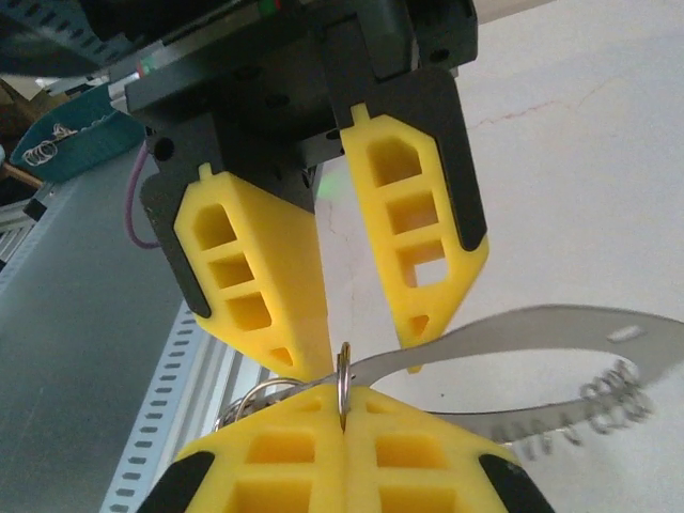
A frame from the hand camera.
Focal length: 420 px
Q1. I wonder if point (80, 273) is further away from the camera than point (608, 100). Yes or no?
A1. Yes

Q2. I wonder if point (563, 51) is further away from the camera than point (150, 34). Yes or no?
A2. Yes

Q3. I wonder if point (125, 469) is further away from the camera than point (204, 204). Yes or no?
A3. Yes

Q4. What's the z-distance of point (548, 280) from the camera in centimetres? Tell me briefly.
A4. Somewhere near 28.3 centimetres.

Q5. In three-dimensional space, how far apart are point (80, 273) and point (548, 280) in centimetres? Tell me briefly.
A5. Close to 52.6 centimetres.

